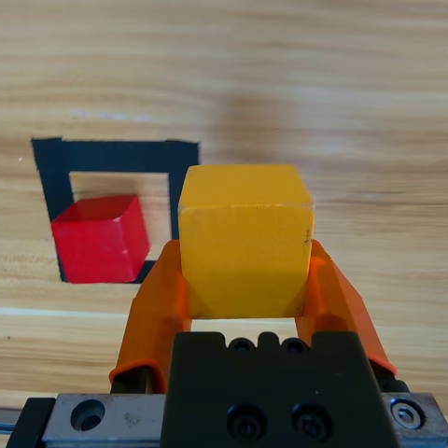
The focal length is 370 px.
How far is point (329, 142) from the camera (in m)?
0.210
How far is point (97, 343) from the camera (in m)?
0.289
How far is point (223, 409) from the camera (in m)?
0.063
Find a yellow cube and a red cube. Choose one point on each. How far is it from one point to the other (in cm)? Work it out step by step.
Yellow cube: pixel (245, 240), depth ≈ 11.0 cm
Red cube: pixel (101, 239), depth ≈ 20.0 cm
Gap across the image ≈ 7.5 cm
Depth gap = 20.0 − 11.0 = 9.0 cm
Straight-line distance = √(gap across the image² + depth gap²) = √(7.5² + 9.0²) = 11.7 cm
